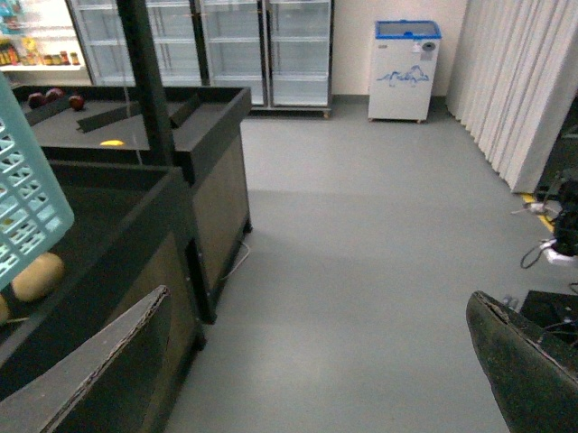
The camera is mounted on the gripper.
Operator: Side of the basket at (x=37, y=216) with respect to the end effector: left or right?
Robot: left
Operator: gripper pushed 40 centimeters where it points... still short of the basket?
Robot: no
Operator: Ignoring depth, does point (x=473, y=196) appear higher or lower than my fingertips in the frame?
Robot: higher
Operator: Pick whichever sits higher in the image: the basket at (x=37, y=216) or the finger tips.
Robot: the basket at (x=37, y=216)
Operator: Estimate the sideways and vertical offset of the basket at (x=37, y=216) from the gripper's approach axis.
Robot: left by 25.3 centimeters / down by 10.0 centimeters
